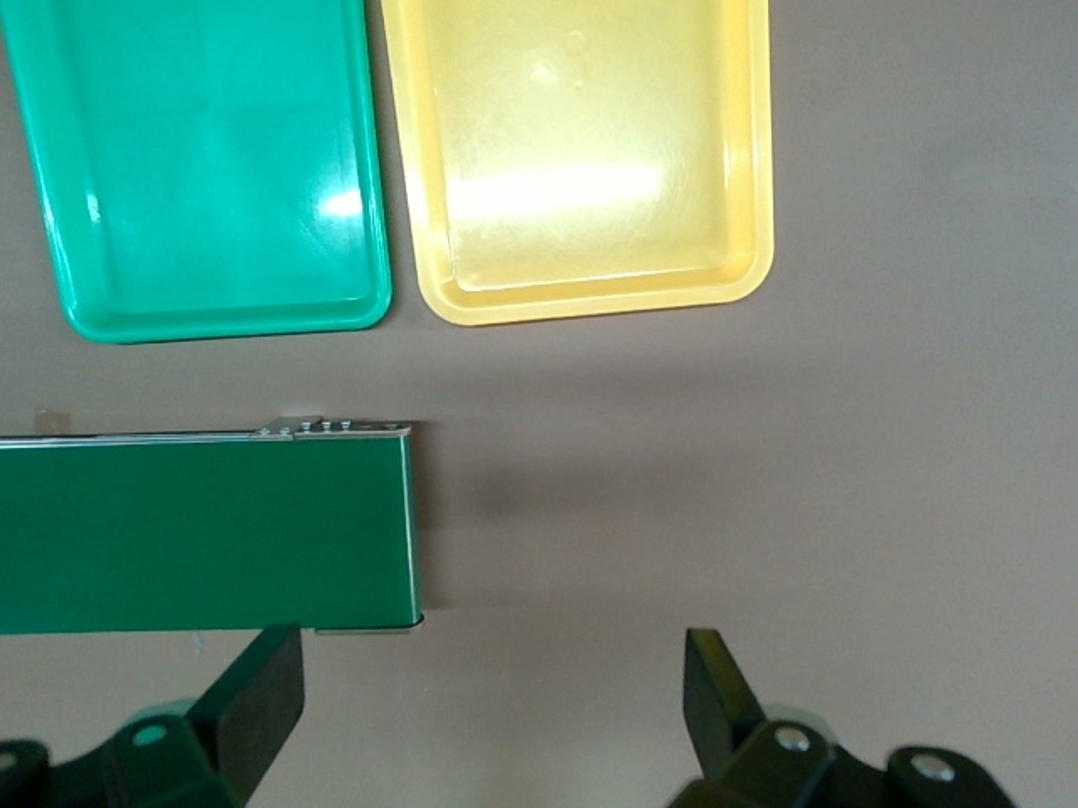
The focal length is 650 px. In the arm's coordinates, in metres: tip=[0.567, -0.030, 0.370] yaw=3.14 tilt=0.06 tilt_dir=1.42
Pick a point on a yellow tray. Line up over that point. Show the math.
Yellow tray: at (581, 135)
Going straight down, the gripper lands at: (529, 401)
Error right in the image ≈ 0.044 m
Error up in the image ≈ 0.202 m
Image right, in the arm's axes = (cos(yaw), sin(yaw)) = (cos(3.14), sin(3.14)) = (-1.000, 0.002)
Image up, in the arm's axes = (-sin(yaw), cos(yaw)) = (-0.002, -1.000)
Move = error right × image right + error up × image up = 0.044 × (-1.000, 0.002) + 0.202 × (-0.002, -1.000) = (-0.044, -0.202) m
New position = tip + move = (0.567, -0.030) + (-0.044, -0.202) = (0.523, -0.232) m
Distance to move = √((-0.044)² + (-0.202)²) = 0.207 m
Already lined up (within 0.02 m)? 0.207 ≥ 0.02, so no
